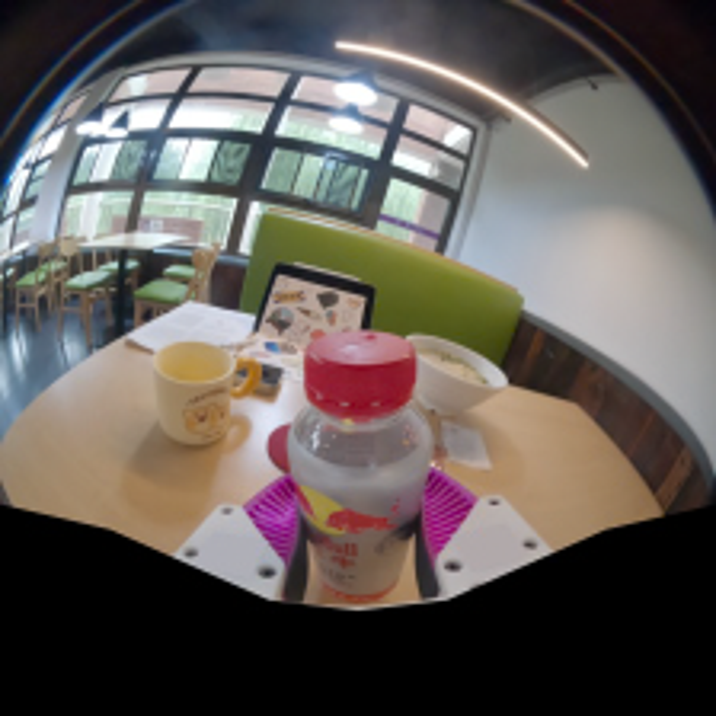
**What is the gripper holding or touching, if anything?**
A clear bottle with a red cap

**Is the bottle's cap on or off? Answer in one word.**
On

**Find the distance between the cup at x=196, y=391 and the camera. Give it in metres. Digits only.**
0.22

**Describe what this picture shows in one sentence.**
A gripper with purple fingers is around a clear bottle with a red cap at a wooden table that also has a yellow-handled mug, a white bowl and a sticker-covered device on it, with a green bench and large windows behind.

